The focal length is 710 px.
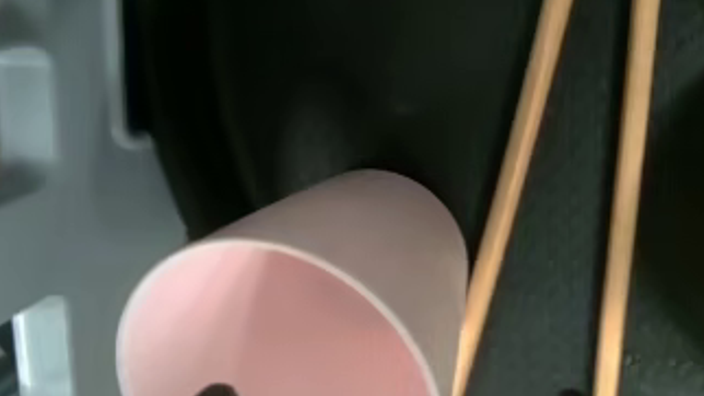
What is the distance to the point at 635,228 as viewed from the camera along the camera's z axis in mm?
201

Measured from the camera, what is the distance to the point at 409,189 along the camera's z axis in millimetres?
213

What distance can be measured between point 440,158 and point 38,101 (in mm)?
112

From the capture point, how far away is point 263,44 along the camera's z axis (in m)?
0.222

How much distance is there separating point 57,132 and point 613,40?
0.150 m

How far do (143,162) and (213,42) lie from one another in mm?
43

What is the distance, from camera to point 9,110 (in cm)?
18.3

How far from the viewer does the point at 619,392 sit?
0.725 feet

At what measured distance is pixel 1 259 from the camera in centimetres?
18.3

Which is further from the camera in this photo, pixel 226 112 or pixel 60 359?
pixel 226 112

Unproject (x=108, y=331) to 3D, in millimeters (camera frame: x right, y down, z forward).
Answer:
(-75, 41, 226)

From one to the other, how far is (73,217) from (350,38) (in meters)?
0.094

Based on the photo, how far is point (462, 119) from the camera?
20.8cm

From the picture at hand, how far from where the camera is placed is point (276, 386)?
195 millimetres

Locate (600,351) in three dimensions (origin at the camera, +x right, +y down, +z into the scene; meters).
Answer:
(0.076, 0.047, 0.215)

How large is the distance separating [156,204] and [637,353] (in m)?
0.158

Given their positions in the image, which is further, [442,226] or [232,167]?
[232,167]

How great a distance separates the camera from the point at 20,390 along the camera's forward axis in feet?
0.700

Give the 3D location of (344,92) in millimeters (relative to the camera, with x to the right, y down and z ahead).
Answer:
(-2, -32, 218)

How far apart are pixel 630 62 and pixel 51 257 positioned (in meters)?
0.165
